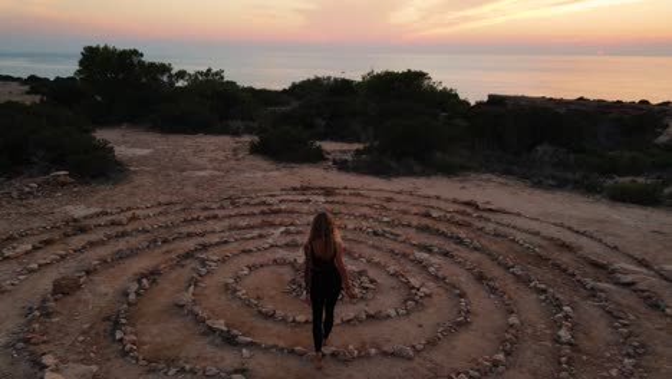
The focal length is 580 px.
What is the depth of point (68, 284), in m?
6.801
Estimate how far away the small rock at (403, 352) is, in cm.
569.1
